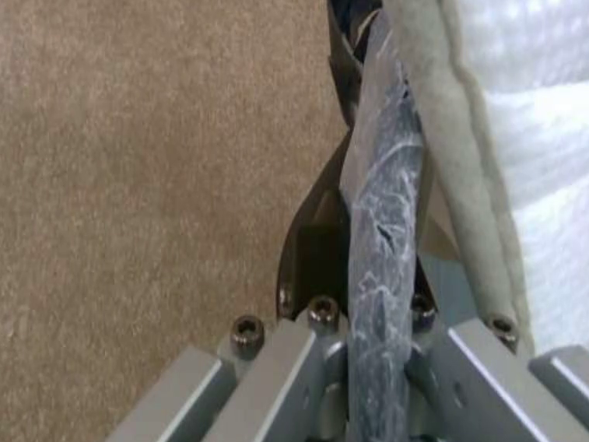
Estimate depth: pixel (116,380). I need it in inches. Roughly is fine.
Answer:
15 inches
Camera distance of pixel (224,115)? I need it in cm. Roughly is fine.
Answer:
49 centimeters
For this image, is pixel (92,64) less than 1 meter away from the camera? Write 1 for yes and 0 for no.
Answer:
1
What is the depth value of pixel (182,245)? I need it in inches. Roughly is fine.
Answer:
17 inches
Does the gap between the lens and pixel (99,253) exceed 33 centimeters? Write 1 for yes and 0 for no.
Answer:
1
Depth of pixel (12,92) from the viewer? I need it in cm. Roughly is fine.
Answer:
45 centimeters
